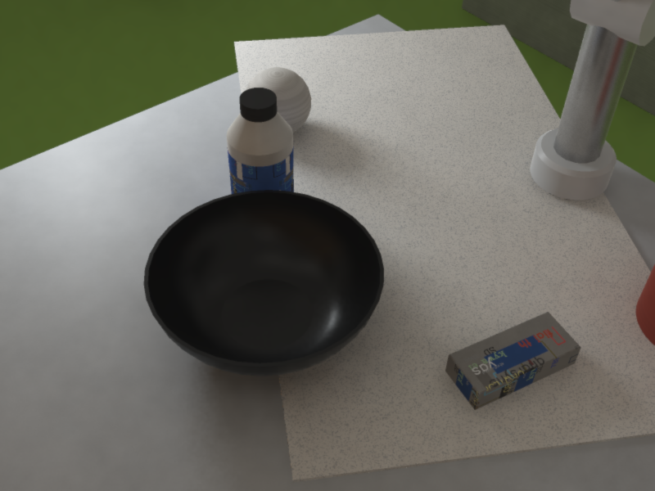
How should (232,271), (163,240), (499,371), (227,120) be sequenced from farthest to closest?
1. (227,120)
2. (232,271)
3. (163,240)
4. (499,371)

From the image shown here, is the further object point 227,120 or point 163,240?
point 227,120

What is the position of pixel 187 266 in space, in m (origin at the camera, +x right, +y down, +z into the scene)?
(-0.112, 0.017, 0.641)

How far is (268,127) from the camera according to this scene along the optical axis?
0.646 meters

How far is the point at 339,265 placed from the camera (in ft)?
2.133

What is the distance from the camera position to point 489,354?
589mm

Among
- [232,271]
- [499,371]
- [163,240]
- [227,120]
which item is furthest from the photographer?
[227,120]

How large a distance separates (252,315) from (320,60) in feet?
1.242

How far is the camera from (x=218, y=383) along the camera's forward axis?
59.6 cm

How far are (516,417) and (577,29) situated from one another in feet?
6.975

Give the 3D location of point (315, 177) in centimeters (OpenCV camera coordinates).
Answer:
(-1.1, -6.4, 75.8)

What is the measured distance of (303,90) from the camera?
0.767m

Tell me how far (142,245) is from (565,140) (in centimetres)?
38.8

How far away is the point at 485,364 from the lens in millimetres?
582

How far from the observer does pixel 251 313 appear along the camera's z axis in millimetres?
635

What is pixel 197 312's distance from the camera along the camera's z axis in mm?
627

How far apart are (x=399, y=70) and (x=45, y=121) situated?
167.1 cm

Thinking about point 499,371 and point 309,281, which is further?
point 309,281

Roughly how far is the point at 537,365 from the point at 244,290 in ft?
0.778

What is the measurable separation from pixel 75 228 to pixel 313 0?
89.81 inches

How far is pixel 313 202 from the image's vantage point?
2.150ft

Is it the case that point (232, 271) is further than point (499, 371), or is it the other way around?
point (232, 271)

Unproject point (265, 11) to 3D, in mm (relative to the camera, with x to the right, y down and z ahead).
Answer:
(-213, -810, 2759)
